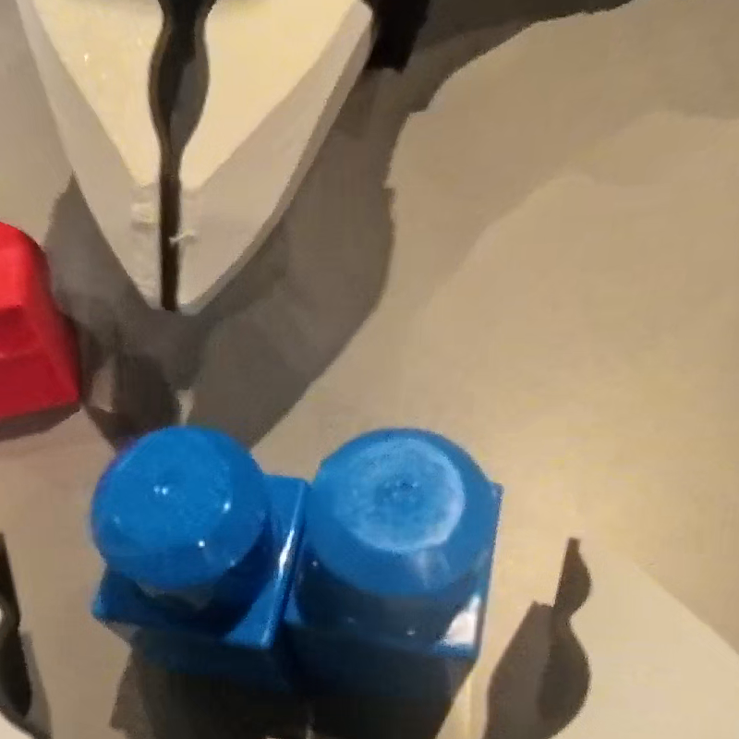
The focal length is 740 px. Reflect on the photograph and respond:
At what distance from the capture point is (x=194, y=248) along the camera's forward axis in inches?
5.49

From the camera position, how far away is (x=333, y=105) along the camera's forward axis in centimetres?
14.7

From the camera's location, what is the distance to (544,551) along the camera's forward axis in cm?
16.0

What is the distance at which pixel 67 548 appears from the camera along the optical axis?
16.0 centimetres

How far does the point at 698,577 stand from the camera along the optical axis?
0.513 ft

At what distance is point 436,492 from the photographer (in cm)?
10.4

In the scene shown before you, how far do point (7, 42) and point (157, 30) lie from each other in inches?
6.05

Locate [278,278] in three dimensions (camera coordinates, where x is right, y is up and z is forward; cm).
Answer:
(-2.5, 2.1, 20.5)

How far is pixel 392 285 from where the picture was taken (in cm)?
20.3

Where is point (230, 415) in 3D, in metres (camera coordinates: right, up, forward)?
(-0.034, -0.012, 0.181)

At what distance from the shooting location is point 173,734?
135 millimetres

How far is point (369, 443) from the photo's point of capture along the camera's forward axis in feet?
0.360

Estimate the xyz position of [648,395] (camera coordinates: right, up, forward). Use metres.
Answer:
(0.062, -0.009, 0.183)
